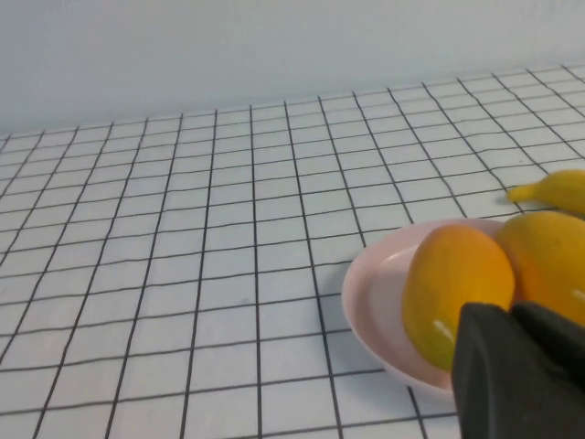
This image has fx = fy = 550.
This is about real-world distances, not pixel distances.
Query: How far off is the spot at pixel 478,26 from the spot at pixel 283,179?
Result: 35.7 cm
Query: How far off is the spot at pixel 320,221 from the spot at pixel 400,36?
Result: 34.8 cm
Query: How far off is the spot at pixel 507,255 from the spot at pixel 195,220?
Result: 29.5 cm
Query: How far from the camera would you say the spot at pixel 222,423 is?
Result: 34.0 cm
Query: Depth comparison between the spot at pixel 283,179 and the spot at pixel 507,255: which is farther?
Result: The spot at pixel 283,179
